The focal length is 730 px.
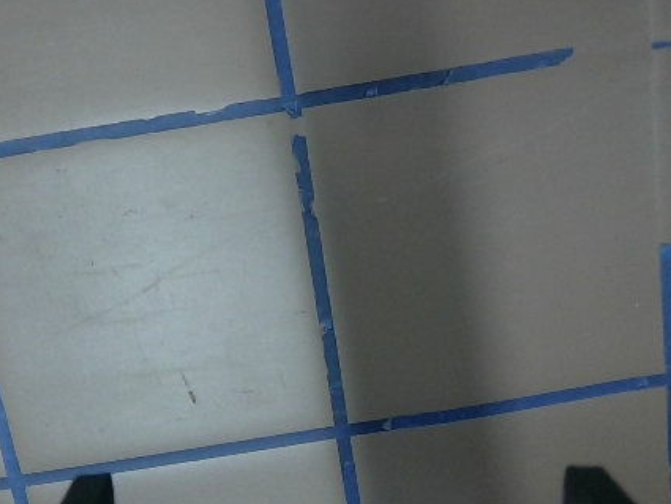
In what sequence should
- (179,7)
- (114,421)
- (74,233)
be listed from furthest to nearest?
(114,421) → (74,233) → (179,7)

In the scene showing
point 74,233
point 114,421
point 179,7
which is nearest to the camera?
point 179,7

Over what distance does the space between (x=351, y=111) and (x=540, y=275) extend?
0.579ft

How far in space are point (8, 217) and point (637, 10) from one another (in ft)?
1.43

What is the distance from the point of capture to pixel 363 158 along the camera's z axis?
489 millimetres

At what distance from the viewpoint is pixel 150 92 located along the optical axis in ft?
1.52

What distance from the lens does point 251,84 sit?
0.47m

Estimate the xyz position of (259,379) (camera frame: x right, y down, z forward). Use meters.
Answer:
(-0.055, 0.092, 0.526)

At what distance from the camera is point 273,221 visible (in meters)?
0.49

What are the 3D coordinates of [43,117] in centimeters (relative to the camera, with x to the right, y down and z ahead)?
(-19.1, -8.8, 46.2)

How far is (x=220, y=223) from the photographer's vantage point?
19.37 inches

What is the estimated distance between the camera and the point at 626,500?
0.14 metres

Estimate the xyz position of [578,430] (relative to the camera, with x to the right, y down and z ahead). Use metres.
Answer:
(0.178, 0.131, 0.559)

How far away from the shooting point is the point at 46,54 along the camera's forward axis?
451 millimetres

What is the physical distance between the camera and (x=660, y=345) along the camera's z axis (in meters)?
0.55

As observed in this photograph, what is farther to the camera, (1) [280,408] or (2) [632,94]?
(1) [280,408]

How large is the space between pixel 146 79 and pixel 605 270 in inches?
13.41

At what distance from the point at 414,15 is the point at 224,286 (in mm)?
221

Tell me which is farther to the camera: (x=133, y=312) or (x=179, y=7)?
(x=133, y=312)

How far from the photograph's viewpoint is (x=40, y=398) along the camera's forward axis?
0.52 metres

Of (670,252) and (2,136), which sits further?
(670,252)

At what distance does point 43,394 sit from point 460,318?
30.2 centimetres

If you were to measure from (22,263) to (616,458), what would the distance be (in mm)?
454
